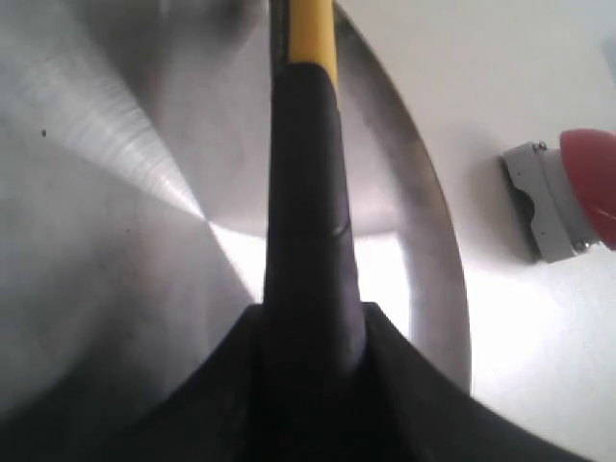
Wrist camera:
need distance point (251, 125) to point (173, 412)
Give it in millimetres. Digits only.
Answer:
129
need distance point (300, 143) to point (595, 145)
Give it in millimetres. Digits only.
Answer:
286
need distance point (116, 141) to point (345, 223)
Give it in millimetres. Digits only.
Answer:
83
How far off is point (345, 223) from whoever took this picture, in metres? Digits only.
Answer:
0.092
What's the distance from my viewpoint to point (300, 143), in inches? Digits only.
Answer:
3.8
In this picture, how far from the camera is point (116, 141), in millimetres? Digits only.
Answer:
141
